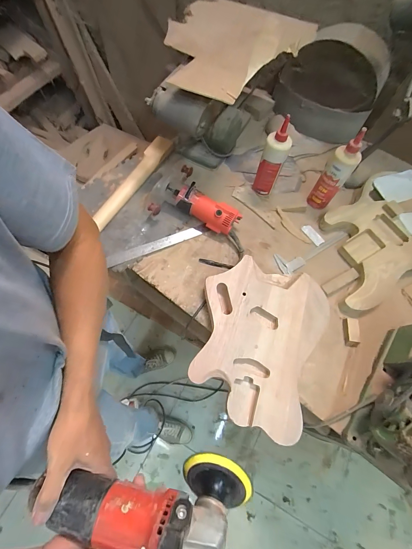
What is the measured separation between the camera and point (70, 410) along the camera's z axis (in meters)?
0.331

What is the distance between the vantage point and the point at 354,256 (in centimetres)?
68.1

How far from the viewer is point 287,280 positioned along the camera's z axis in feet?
2.127

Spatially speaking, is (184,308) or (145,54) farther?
(145,54)

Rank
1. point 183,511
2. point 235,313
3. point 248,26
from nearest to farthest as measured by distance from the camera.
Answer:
point 183,511 → point 235,313 → point 248,26

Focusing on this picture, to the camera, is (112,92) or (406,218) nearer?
(406,218)

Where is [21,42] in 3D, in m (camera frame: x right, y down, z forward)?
(-0.781, -0.987, 1.064)

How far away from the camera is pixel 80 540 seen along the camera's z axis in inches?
11.17

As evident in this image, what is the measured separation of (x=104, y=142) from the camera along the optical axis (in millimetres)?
1488

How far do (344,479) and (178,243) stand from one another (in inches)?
48.13

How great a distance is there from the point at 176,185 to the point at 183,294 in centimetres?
32.8

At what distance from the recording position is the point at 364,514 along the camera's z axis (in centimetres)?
101.5

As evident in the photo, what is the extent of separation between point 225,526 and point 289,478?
3.375 feet

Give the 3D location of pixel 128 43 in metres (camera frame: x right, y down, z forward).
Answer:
(-0.340, -1.013, 1.100)

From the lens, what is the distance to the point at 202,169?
803mm

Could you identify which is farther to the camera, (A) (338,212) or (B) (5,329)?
(A) (338,212)

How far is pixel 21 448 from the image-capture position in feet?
1.001

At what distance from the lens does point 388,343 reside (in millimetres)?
604

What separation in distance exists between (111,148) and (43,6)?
592mm

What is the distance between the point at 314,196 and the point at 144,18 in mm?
987

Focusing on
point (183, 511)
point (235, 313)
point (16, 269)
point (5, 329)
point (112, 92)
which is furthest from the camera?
point (112, 92)

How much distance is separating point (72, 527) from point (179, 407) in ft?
2.998

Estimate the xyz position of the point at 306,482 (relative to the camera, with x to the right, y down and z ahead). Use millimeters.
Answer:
(423, 875, 1054)
